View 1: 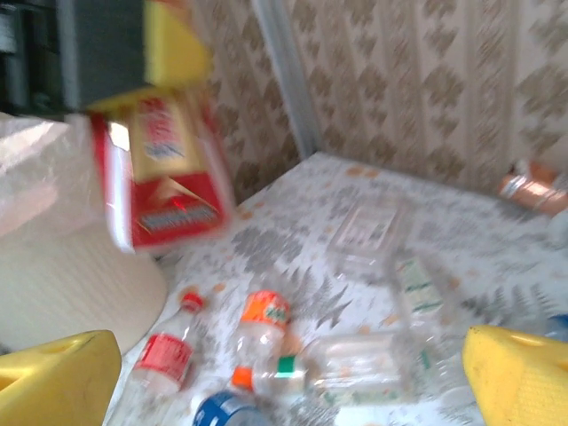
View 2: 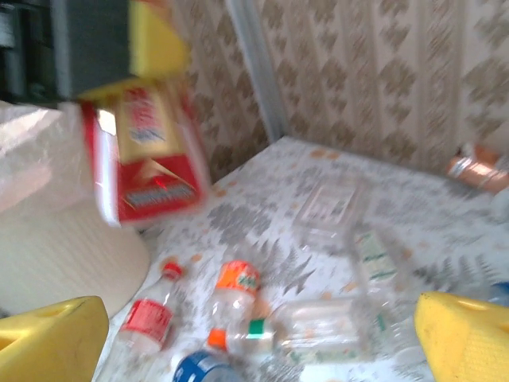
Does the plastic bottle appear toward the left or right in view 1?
left
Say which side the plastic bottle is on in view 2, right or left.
left
